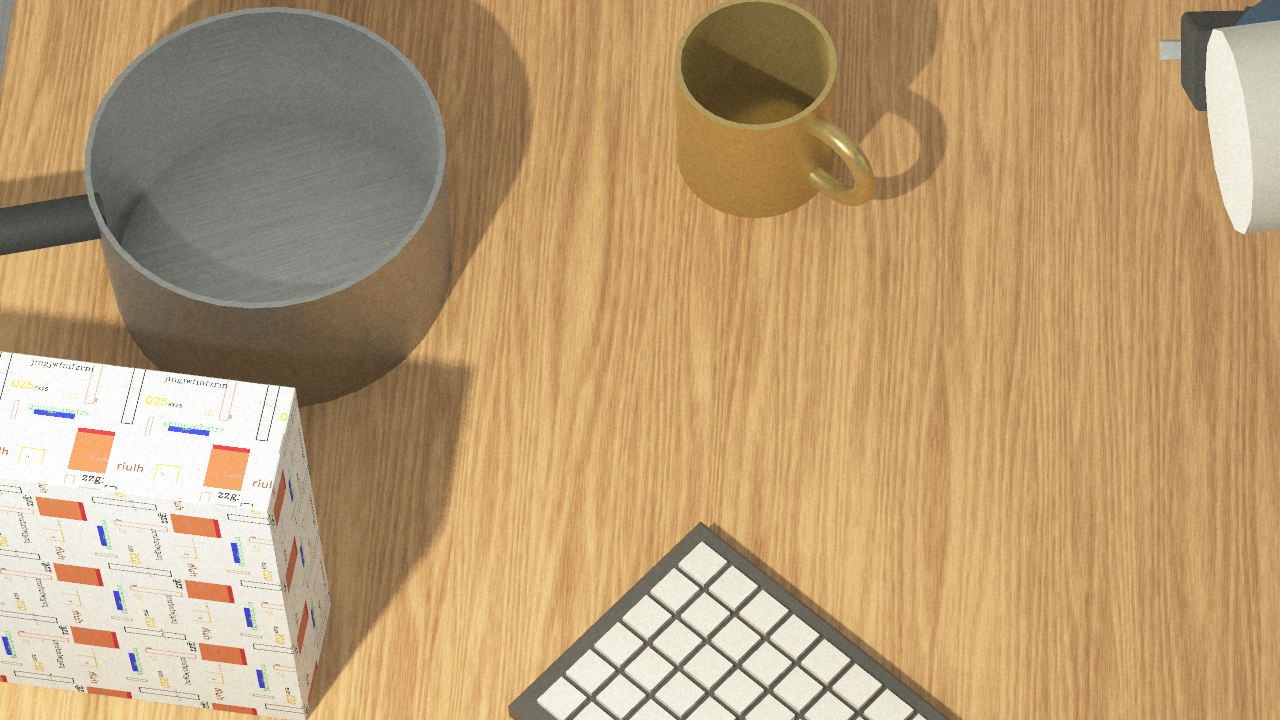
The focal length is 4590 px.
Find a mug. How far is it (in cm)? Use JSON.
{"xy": [762, 111], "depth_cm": 226.7}
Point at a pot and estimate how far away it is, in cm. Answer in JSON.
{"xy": [265, 202], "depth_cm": 224.5}
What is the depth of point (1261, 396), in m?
2.181
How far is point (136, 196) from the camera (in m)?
2.242
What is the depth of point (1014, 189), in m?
2.245
